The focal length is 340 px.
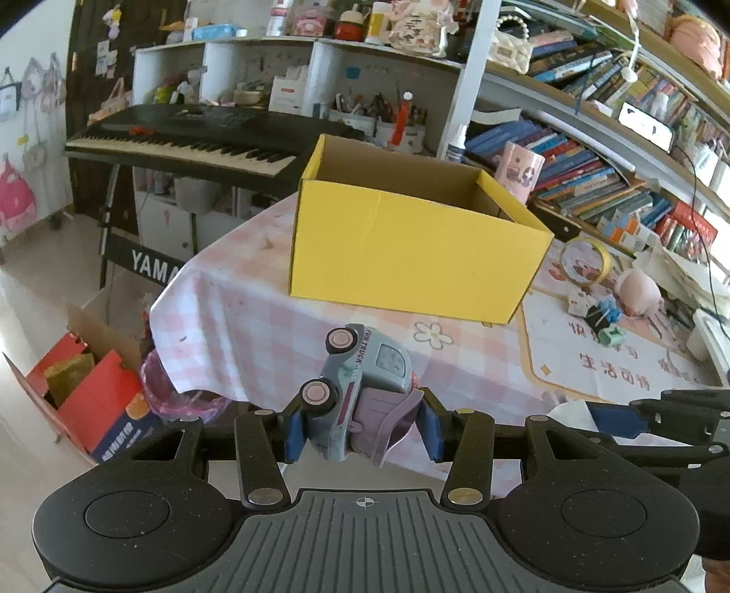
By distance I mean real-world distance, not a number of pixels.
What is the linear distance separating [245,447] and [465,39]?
876 millimetres

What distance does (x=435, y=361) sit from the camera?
0.969 feet

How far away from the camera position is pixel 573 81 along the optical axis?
576 mm

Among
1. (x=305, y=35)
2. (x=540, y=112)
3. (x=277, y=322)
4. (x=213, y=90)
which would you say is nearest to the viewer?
(x=277, y=322)

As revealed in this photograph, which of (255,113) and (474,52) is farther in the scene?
(255,113)

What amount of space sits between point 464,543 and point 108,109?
1998 millimetres

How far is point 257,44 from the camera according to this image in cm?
84.2

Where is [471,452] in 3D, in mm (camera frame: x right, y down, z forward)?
(26, 34, 77)

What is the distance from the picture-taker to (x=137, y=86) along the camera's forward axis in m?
0.847

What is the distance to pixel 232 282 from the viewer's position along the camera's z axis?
0.321m

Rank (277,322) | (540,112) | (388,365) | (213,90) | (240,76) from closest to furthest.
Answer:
(388,365) → (277,322) → (540,112) → (213,90) → (240,76)

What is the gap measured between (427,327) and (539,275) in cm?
27.8

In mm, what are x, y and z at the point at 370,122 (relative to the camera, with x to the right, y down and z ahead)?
(9, -531, 842)

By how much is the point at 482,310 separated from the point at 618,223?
2.199ft

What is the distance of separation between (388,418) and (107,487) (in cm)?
9.3

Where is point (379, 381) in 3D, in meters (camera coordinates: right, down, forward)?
(0.005, 0.026, 0.128)

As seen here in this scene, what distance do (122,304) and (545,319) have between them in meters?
1.325

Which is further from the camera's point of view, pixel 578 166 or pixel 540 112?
pixel 578 166

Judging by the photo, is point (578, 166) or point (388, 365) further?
point (578, 166)

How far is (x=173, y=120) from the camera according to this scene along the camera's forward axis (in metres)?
0.724

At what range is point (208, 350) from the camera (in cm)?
40.0

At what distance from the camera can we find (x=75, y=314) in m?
0.726

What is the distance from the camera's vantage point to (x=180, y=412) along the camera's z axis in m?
0.631
